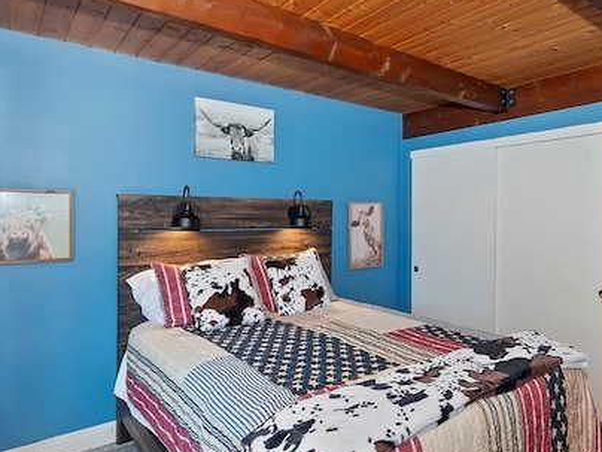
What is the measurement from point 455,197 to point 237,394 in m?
2.77

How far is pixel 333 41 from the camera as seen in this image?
2341 millimetres

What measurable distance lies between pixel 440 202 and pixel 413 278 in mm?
818

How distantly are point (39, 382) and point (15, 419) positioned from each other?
209 mm

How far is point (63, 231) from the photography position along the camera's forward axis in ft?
8.97

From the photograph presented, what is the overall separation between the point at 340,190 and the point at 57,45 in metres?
2.26

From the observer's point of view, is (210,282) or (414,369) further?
(210,282)

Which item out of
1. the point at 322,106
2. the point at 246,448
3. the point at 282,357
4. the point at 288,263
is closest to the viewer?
the point at 246,448

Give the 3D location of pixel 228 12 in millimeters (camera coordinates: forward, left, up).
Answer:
(1997, 320, 978)

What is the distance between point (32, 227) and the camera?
2.66 m

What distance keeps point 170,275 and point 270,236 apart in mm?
910

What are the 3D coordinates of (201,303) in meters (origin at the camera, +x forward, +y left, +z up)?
(2.67, 0.58, -0.46)

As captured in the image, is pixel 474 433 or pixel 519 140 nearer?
pixel 474 433

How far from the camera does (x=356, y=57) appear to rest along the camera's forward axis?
2.43 meters

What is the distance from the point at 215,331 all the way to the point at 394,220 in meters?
2.35

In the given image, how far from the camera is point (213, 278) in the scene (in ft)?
9.10

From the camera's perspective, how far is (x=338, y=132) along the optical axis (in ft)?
12.6

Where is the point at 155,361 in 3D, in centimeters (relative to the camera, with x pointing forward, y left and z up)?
(228, 71, -68)

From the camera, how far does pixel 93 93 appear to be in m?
2.81

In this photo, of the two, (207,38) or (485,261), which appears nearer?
(207,38)

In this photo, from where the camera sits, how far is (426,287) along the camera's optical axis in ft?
13.2

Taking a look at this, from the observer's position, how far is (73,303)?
2.79 metres

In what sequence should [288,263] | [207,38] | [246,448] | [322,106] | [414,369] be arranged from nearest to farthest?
[246,448] → [414,369] → [207,38] → [288,263] → [322,106]
